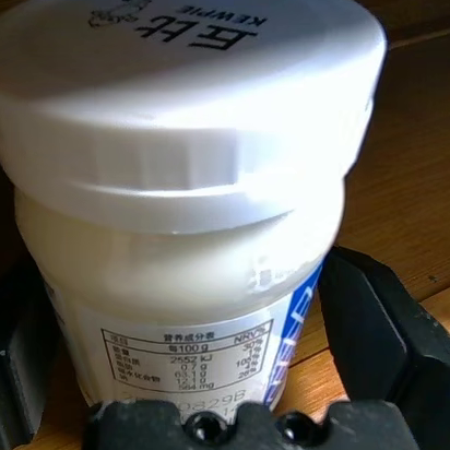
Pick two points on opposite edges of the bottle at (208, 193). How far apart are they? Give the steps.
True size ≈ 5.3 cm
Endpoints: (0, 160), (341, 215)
Size in pixels = √((341 - 0)² + (215 - 160)²) = 345 px
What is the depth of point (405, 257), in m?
0.142
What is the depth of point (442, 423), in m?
0.066
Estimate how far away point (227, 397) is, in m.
0.080
